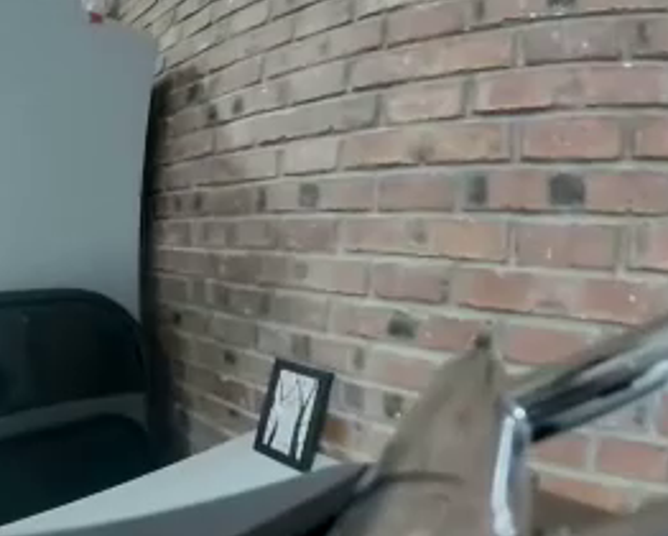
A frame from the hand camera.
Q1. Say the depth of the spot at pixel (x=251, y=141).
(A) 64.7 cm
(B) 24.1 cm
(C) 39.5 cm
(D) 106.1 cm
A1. (A) 64.7 cm

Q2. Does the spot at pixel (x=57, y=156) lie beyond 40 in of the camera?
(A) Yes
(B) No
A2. (B) No

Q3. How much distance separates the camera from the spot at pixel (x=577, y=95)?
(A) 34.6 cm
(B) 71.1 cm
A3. (A) 34.6 cm

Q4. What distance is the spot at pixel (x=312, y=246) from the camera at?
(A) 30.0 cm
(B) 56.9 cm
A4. (B) 56.9 cm

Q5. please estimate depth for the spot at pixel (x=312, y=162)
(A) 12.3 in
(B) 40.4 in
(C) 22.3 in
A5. (C) 22.3 in

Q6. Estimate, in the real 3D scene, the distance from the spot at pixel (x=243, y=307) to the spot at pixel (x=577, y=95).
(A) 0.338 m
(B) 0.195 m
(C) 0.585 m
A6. (C) 0.585 m

